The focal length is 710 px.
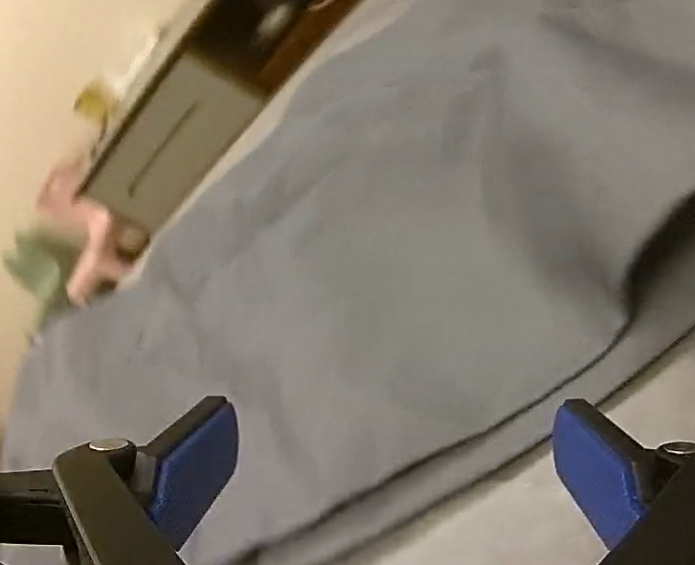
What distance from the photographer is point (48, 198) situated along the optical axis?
92.33 inches

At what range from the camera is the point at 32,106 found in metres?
2.110

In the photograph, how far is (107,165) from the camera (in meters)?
1.895

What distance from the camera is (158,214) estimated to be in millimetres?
2031

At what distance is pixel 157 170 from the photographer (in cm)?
191.3

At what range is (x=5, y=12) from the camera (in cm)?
184.7
